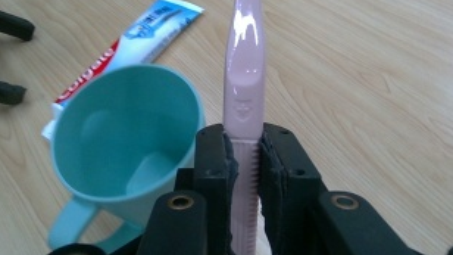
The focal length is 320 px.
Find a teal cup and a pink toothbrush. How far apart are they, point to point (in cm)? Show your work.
Teal cup: pixel (125, 139), depth ≈ 23.3 cm
Pink toothbrush: pixel (241, 67), depth ≈ 9.3 cm
Offset across the image ≈ 7.6 cm
Depth offset = 23.3 − 9.3 = 14.0 cm
Distance = √(offset across the image² + depth offset²) = √(7.6² + 14.0²) = 15.9 cm
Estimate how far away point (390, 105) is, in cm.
27.7
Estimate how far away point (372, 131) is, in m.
0.266
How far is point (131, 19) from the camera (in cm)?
37.5
